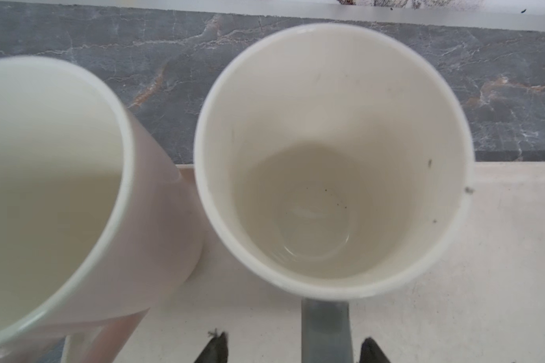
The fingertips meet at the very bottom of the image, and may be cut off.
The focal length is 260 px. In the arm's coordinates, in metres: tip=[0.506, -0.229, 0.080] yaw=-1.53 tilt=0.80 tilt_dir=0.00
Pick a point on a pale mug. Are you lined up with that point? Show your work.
Pale mug: pixel (9, 196)
Where the gripper would land if lowered straight down: (291, 349)
Offset right in the image ≈ -0.109 m
Offset up in the image ≈ 0.051 m
Image right, in the arm's axes = (cos(yaw), sin(yaw)) = (cos(-1.53), sin(-1.53)) = (0.041, -0.999)
Image up, in the arm's axes = (-sin(yaw), cos(yaw)) = (0.999, 0.041)
Move = offset right · image right + offset up · image up = -0.109 · (0.041, -0.999) + 0.051 · (0.999, 0.041) = (0.046, 0.111) m
Target = tip + move = (0.506, -0.229) + (0.046, 0.111) = (0.552, -0.118) m
Length of the move = √(0.046² + 0.111²) = 0.120 m
Lined up (within 0.02 m)? 0.120 ≥ 0.02, so no
